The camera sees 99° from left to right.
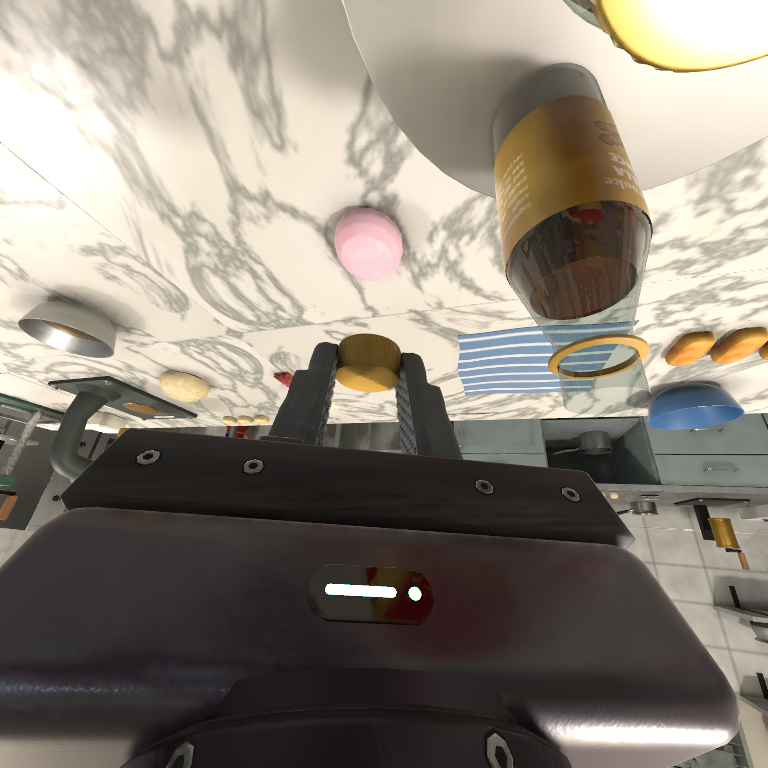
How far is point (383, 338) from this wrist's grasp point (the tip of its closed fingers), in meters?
0.020

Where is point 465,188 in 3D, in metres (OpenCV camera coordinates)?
(0.077, -0.185, 0.309)

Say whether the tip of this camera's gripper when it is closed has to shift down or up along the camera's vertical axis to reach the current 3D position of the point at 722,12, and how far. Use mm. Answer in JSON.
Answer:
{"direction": "up", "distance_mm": 60}

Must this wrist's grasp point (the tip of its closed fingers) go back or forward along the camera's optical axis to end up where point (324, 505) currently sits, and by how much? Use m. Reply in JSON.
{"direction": "back", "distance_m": 0.100}

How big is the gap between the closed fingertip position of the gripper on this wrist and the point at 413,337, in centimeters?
39.3

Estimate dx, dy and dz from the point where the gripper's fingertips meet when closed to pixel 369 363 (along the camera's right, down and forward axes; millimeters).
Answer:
(2, 0, -22)

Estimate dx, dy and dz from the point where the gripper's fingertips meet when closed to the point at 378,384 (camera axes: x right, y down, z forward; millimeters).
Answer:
(5, 10, -5)

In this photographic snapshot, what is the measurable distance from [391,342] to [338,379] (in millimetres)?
31

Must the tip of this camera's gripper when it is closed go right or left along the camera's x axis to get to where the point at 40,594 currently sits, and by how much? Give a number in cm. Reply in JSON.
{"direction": "left", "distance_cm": 3.8}

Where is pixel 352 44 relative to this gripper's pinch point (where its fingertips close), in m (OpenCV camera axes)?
(-0.013, -0.223, 0.060)

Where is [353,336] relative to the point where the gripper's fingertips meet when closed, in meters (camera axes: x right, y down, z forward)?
(-0.006, -0.012, -0.014)

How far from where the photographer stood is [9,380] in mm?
870

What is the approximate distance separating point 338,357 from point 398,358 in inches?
1.10

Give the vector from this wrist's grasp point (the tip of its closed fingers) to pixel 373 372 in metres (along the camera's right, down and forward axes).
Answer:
(0.003, 0.004, -0.016)

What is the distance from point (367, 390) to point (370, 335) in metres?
0.031

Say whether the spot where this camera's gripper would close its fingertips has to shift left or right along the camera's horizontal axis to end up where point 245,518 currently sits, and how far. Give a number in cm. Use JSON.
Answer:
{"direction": "left", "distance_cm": 1.7}

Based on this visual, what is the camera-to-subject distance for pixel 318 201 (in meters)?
0.332

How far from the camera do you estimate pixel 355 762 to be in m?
0.030

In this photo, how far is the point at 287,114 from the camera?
0.264 meters

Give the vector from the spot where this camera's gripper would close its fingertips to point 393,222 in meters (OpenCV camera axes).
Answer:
(0.018, -0.159, 0.178)
